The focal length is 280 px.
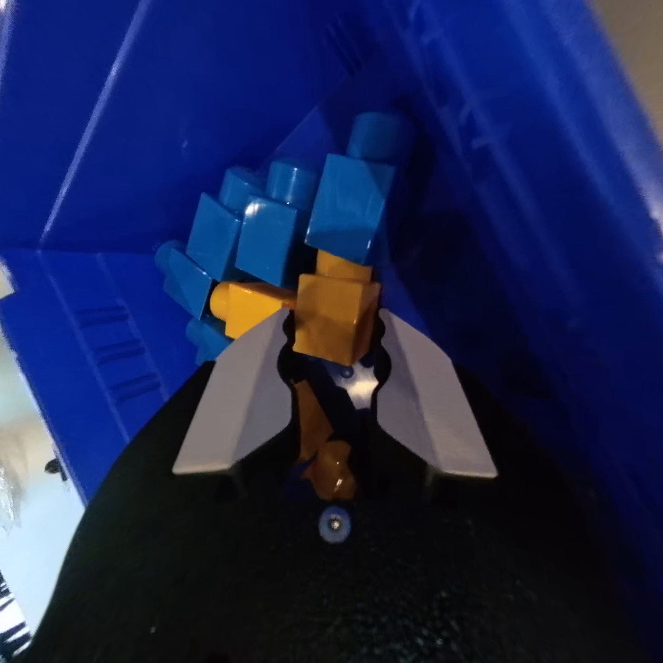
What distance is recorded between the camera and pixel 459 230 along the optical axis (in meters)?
0.12

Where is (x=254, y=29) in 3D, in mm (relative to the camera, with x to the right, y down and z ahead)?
(-28, -110, 101)

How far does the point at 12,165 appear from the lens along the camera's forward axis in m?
0.11

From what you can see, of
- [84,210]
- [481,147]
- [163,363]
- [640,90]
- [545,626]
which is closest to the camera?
[545,626]

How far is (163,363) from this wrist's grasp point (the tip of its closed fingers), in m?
0.12

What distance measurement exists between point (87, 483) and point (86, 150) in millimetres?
152

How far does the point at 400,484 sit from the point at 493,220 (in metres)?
0.07

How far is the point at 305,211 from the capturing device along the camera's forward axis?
131 mm

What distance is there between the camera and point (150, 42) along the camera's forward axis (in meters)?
0.09

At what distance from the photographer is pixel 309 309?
0.431ft

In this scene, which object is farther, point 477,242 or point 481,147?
point 477,242

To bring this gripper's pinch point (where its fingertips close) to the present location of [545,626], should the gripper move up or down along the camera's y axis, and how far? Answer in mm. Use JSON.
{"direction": "down", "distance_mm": 51}

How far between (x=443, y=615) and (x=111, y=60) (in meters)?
0.17

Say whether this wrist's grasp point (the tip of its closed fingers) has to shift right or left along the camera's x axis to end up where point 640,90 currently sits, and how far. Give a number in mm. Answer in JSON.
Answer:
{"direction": "right", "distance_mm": 104}

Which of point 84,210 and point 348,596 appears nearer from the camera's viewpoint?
point 348,596

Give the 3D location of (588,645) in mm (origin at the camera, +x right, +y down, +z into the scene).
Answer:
(35, 43, 38)

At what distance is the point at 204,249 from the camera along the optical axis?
15.7cm

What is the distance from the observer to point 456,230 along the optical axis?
12.6 centimetres

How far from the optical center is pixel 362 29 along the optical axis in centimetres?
11.4

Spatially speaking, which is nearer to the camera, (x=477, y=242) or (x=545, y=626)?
(x=545, y=626)

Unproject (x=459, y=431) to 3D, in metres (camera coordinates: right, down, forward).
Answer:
(0.033, 0.026, 0.071)

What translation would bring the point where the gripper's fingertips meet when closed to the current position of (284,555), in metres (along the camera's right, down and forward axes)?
(-0.008, 0.046, -0.098)

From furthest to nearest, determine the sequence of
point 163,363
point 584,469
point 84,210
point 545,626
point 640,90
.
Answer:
point 163,363, point 84,210, point 584,469, point 640,90, point 545,626

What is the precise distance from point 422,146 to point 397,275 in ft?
0.19

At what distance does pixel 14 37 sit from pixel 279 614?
0.16m

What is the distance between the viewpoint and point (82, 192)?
5.27 inches

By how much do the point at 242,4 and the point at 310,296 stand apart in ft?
0.34
